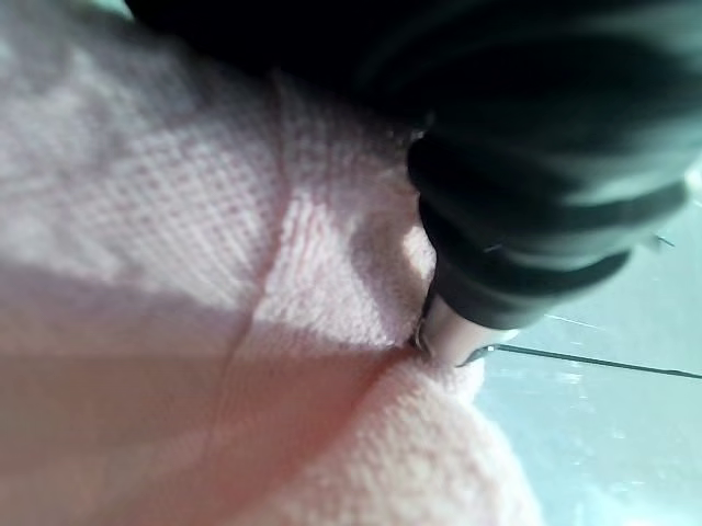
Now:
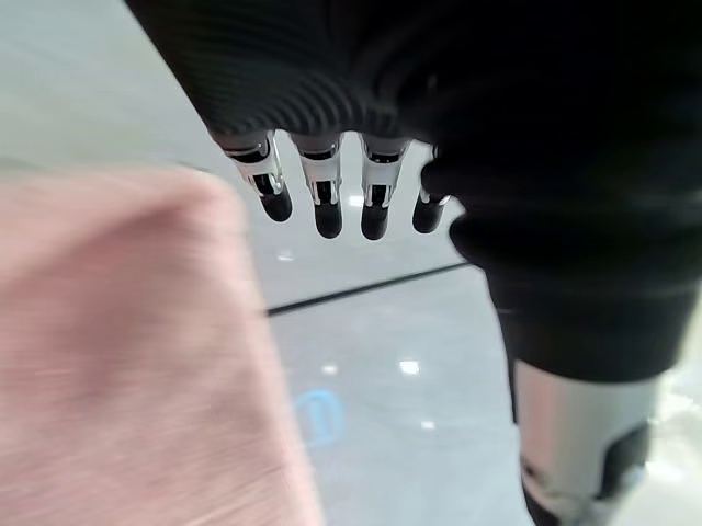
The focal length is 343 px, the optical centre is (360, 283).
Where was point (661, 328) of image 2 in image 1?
on the gripper
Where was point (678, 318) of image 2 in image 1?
on the gripper
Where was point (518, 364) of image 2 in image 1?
on the gripper
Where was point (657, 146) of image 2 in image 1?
on the gripper
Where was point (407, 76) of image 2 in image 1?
on the gripper
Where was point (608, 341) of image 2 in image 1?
on the gripper
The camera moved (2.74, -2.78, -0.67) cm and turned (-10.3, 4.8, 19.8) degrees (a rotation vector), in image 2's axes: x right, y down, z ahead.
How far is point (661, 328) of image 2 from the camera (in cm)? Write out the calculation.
In image 1: it moves with the camera, so can't triangulate
Depth by eye: about 6.0 cm
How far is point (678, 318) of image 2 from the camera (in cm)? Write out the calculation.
In image 1: it moves with the camera, so can't triangulate
Depth by eye: about 5.8 cm
